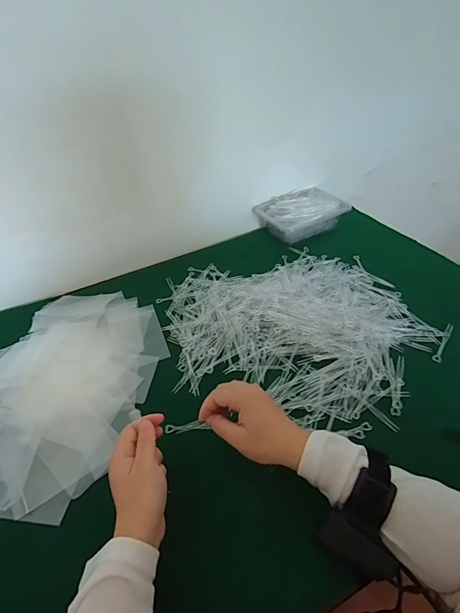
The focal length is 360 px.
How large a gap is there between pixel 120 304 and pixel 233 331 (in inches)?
8.54

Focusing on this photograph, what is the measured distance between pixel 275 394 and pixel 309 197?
46.7 centimetres

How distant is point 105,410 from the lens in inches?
19.43

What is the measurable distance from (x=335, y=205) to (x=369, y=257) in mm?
133

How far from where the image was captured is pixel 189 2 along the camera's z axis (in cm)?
100.3

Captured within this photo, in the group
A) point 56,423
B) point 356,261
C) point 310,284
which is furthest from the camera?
point 356,261

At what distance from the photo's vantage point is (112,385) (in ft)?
1.699

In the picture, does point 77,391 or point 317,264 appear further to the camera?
point 317,264

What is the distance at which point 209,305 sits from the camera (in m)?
0.632

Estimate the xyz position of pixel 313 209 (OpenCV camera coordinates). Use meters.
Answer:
(0.174, -0.203, 0.743)

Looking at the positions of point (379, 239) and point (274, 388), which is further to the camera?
point (379, 239)

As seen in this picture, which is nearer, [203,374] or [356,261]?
[203,374]

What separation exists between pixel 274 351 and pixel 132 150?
59.6 centimetres

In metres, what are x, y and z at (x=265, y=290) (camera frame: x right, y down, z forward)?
(0.063, -0.030, 0.635)

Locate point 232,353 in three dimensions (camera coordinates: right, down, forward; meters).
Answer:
(0.003, 0.073, 0.558)

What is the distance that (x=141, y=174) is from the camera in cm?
85.0

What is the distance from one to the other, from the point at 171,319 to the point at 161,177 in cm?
44.0

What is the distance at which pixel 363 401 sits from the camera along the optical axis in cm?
47.7

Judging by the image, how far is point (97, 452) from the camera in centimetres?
45.7

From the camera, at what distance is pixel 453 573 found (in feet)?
1.043

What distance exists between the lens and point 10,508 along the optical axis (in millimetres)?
410

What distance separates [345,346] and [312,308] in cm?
8.3

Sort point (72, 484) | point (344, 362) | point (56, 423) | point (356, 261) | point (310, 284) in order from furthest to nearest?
point (356, 261) > point (310, 284) > point (344, 362) > point (56, 423) > point (72, 484)
